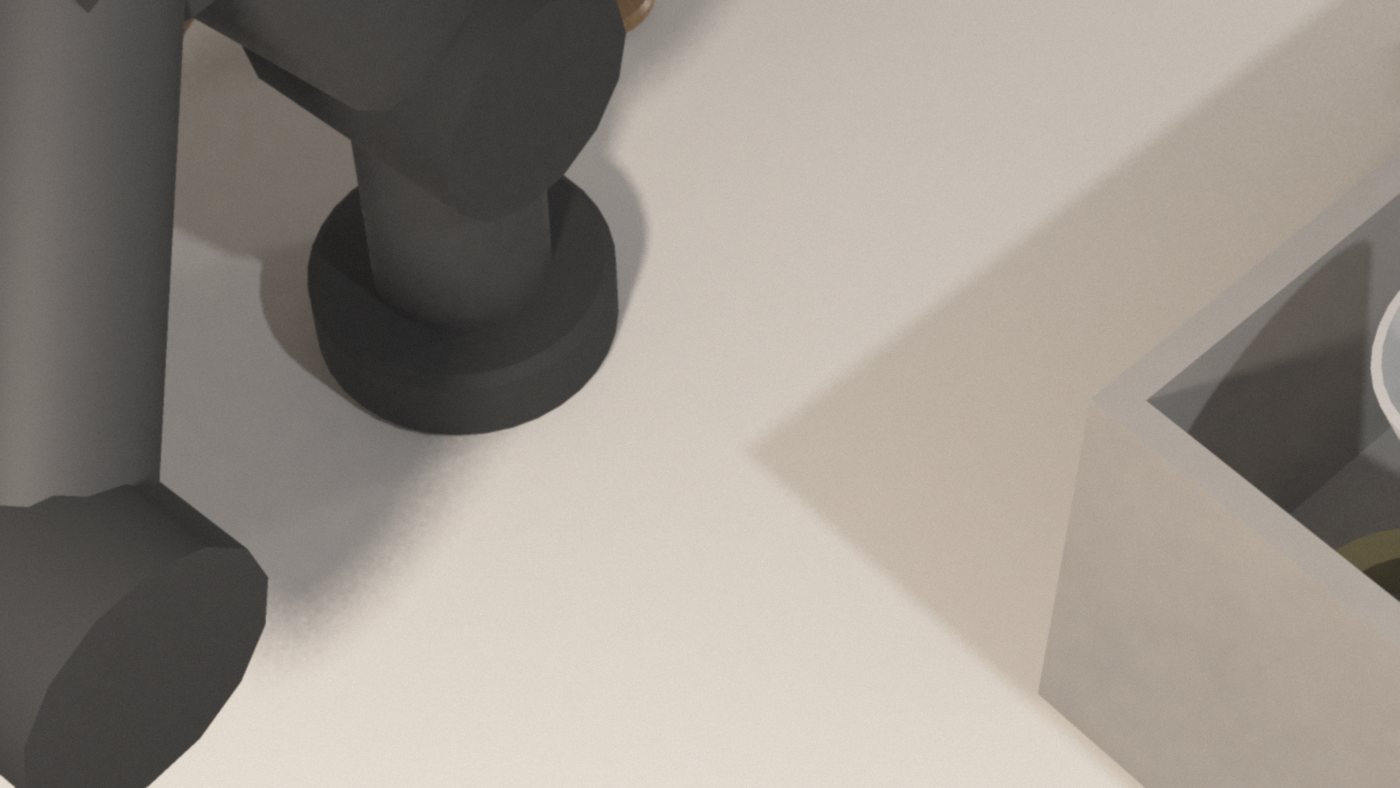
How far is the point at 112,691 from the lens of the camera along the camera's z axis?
71.9 cm

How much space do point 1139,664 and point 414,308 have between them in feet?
0.946

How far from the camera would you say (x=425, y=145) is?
887 mm

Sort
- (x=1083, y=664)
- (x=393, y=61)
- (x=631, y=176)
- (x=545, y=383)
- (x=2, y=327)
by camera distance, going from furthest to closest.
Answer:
(x=631, y=176), (x=545, y=383), (x=1083, y=664), (x=393, y=61), (x=2, y=327)

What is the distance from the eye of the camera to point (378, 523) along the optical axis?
99.4cm

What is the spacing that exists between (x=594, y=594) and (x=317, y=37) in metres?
0.243

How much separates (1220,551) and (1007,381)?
0.230m

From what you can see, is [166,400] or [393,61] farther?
[166,400]

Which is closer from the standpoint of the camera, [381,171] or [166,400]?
[381,171]

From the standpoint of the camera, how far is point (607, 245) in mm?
1024

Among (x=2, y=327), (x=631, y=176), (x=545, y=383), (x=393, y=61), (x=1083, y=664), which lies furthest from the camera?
(x=631, y=176)

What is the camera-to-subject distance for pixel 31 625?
699 millimetres

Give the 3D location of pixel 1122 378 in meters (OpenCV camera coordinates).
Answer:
(0.123, -0.005, 0.818)

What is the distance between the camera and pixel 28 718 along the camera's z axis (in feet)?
2.289

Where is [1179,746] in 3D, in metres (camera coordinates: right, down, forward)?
(0.153, 0.112, 0.895)

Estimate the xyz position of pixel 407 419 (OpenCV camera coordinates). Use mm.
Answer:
(-105, 9, 1009)

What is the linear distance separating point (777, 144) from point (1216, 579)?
33.9 cm

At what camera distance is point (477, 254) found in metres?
0.968

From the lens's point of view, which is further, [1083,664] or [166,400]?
[166,400]

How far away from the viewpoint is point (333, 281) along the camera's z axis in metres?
1.014

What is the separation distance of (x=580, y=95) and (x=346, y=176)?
7.50 inches

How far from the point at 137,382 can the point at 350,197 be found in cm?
31.8

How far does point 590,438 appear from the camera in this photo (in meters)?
1.015
